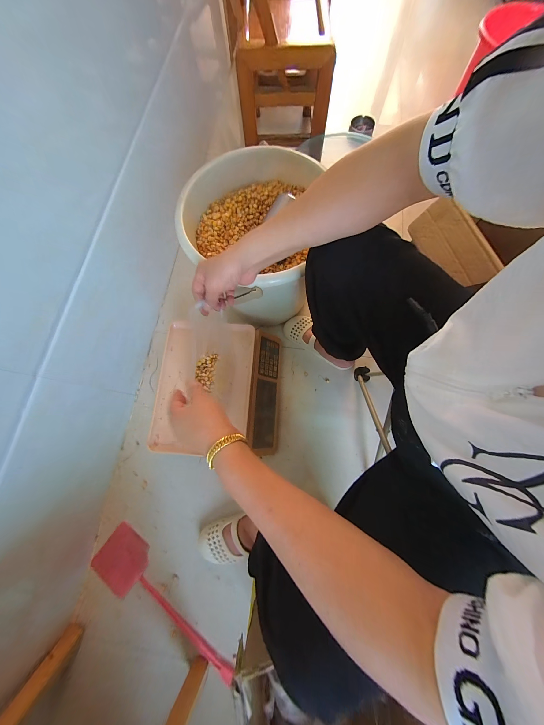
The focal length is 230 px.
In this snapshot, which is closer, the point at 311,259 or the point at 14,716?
the point at 311,259

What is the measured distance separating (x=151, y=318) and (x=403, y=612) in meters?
0.812

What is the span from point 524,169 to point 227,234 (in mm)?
494

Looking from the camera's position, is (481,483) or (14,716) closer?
(481,483)

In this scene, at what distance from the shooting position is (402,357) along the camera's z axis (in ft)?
1.342

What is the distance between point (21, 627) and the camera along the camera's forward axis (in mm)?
491

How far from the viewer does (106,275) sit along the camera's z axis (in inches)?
22.72

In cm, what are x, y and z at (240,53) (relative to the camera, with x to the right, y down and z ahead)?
(-8.2, -80.0, 59.8)

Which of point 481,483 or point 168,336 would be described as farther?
point 168,336

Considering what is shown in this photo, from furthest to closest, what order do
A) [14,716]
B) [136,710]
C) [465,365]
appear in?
[136,710] → [14,716] → [465,365]

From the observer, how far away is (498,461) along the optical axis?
0.645 ft

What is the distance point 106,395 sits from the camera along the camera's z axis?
1.962 ft

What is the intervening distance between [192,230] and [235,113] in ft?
4.741

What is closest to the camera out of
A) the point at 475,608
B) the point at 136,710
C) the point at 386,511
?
the point at 475,608

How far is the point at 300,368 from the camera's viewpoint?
2.335 ft

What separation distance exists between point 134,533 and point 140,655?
0.810 ft

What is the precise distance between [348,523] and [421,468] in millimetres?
172

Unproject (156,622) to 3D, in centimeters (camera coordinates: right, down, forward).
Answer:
(-28.6, 64.4, 57.0)

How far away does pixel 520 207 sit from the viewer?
190mm

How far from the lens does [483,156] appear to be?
17.6 cm

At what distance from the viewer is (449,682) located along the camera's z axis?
0.450 ft

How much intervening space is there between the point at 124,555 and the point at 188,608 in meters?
0.207

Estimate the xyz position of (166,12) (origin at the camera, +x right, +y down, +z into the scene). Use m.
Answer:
(-0.420, -1.401, 0.922)
